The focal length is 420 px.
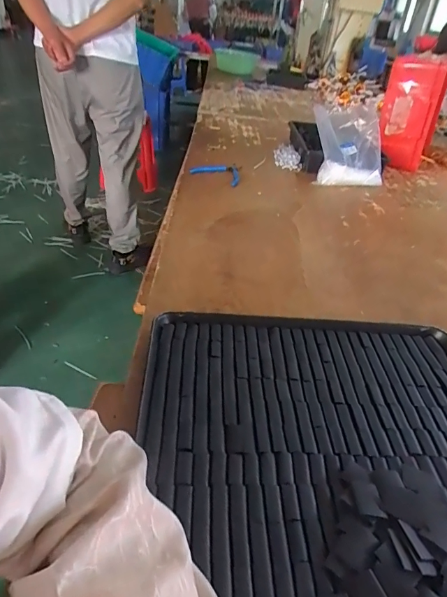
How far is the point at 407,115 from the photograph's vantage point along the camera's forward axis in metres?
1.229

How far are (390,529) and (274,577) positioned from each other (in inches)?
3.98

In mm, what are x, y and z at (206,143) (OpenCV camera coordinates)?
(-52, -468, 1258)

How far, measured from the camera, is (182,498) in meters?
0.350

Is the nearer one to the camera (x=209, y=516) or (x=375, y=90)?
(x=209, y=516)

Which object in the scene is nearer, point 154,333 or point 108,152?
point 154,333

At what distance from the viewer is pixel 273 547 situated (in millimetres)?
324

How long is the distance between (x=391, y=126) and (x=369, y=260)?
68.9 centimetres

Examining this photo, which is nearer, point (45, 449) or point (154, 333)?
point (45, 449)

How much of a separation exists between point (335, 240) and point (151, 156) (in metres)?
2.215

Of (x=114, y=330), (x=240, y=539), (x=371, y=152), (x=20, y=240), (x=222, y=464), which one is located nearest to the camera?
(x=240, y=539)

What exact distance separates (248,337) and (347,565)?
0.272m

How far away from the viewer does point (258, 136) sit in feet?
4.754

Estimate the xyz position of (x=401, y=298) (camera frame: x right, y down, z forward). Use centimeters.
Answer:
(29.3, 0.1, 68.4)

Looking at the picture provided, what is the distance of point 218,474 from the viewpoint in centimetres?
36.9

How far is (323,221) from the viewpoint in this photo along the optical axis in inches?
35.66

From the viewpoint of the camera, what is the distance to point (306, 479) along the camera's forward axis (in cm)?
37.3

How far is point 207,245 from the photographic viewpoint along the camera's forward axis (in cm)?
75.2

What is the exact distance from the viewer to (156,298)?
61.5 cm

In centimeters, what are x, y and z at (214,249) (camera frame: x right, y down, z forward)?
(-1.7, -8.7, 74.6)

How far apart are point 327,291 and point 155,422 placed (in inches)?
14.48

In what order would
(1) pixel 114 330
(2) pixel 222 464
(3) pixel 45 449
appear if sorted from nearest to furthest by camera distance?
(3) pixel 45 449
(2) pixel 222 464
(1) pixel 114 330

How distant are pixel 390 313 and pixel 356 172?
1.957 ft
